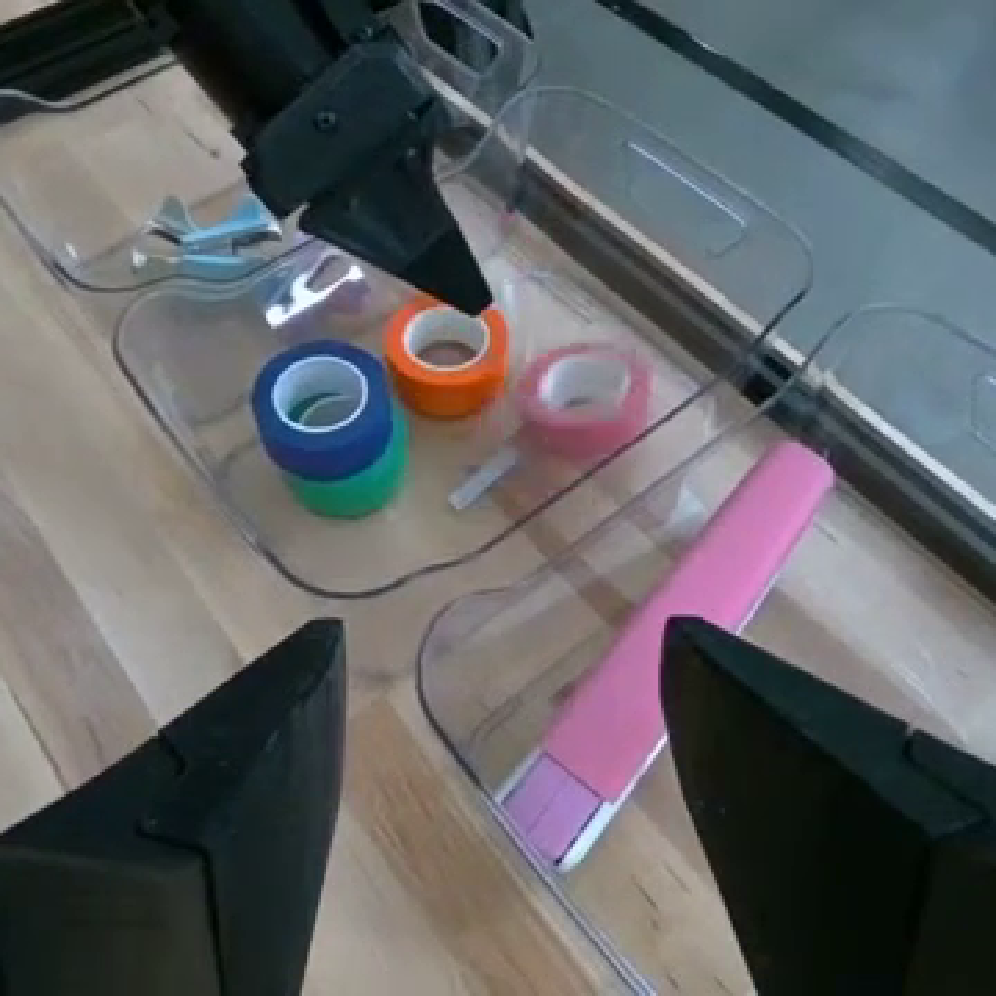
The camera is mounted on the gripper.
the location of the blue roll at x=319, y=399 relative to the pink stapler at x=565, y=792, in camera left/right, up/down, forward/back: 96 mm to the left, 145 mm up and 102 mm forward
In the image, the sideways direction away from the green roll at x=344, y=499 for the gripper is right.
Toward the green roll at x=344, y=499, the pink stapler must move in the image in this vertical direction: up.
